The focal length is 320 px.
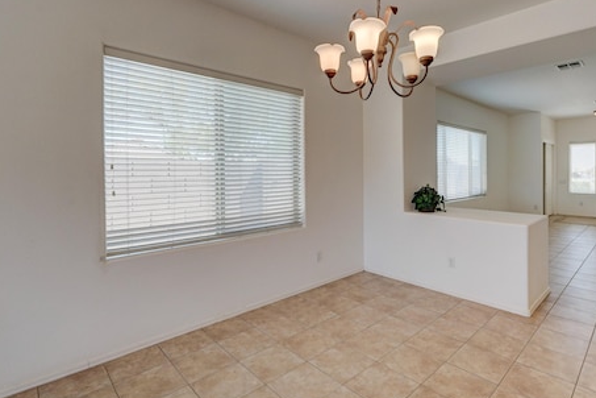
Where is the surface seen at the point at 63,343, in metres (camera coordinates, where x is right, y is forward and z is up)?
(-1.54, 2.45, -0.94)

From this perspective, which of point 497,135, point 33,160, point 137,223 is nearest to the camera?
point 33,160

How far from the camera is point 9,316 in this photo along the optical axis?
2263 millimetres

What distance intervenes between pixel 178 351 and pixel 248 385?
75 centimetres

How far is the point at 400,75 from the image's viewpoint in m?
3.72

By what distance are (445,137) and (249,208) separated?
13.5ft

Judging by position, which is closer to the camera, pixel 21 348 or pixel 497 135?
pixel 21 348

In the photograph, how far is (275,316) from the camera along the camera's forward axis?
3.20 meters

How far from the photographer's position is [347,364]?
2397 mm

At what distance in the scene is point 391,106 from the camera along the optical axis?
3833 millimetres

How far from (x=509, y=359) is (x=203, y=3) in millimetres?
3758

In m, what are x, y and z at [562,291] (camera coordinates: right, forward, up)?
(2.93, 3.39, -1.01)

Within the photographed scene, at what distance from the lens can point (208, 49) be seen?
113 inches

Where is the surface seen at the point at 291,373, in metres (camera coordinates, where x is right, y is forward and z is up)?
(-0.02, 2.34, -1.17)

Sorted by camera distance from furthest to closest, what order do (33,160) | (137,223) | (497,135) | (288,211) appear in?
(497,135) → (288,211) → (137,223) → (33,160)

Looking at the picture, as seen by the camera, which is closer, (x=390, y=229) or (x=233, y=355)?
(x=233, y=355)

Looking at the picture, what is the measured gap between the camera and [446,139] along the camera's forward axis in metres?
5.65

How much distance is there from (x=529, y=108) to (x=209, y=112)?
7101 millimetres

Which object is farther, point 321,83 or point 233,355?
point 321,83

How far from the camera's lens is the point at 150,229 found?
2.73 meters

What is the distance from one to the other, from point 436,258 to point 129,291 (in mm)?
2971

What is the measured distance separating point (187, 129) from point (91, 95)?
692 mm

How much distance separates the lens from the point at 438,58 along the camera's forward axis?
3223 millimetres
